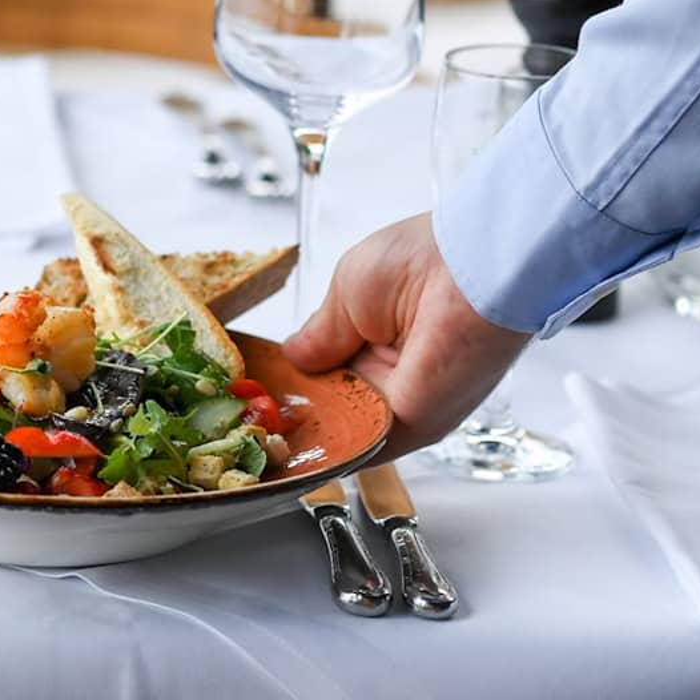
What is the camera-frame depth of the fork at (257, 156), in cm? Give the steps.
Opposite edges: (242, 116), (274, 200)
Actual size parallel to the image plane ~ 5.3 cm
Size in pixels = sqrt((274 - 242)**2 + (200 - 116)**2) = 90 px
Focal length ~ 3200 px
Distance from the camera = focal length * actual size / size in pixels = 3200 * 5.3 / 90 = 188.4 cm
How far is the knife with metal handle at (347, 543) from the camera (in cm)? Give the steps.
Opposite edges: (317, 488), (378, 617)
Actual size parallel to the image plane ~ 5.8 cm
Size in pixels = sqrt((378 - 317)**2 + (617 - 488)**2) = 143 px
Distance from the camera = focal length * actual size / size in pixels = 3200 * 5.8 / 143 = 129.8 cm
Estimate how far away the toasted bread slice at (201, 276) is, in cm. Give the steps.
Opposite edges: (35, 285), (291, 272)
Actual size parallel to the image plane ~ 12.2 cm
Size in pixels = sqrt((291 - 35)**2 + (285 - 272)**2) = 256 px
Distance from the camera = focal length * actual size / size in pixels = 3200 * 12.2 / 256 = 152.5 cm
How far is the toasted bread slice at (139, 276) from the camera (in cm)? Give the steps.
Opposite edges: (62, 196), (242, 376)
Actual size parallel to the image plane ~ 11.8 cm
Size in pixels = sqrt((242 - 62)**2 + (376 - 196)**2) = 255 px
Distance from the camera = focal length * actual size / size in pixels = 3200 * 11.8 / 255 = 148.1 cm
